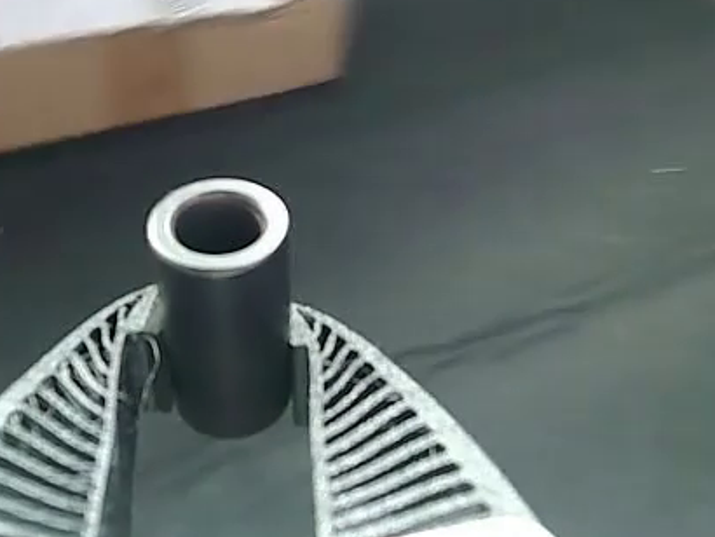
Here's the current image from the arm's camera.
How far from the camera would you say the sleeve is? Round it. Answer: 10 cm.
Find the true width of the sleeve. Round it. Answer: 2 cm.
